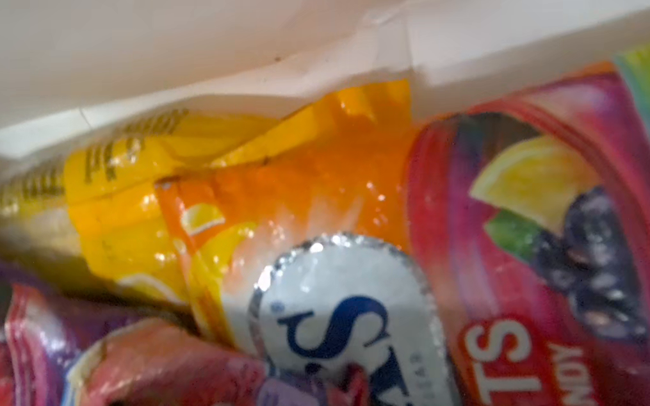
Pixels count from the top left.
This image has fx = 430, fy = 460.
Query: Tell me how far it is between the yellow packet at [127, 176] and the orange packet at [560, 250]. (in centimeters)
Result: distance from the yellow packet at [127, 176] to the orange packet at [560, 250] is roughly 9.6 cm
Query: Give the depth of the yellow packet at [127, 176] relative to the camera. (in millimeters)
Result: The distance between the lens and the yellow packet at [127, 176] is 105 mm.
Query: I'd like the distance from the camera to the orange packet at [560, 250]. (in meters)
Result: The camera sees the orange packet at [560, 250] at a depth of 0.087 m.
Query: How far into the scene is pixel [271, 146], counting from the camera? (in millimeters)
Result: In this image, the depth of pixel [271, 146] is roughly 105 mm.
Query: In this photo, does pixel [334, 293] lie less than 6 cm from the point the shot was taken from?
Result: No
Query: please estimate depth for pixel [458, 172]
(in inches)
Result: From where the picture was taken, pixel [458, 172] is about 3.6 in away.
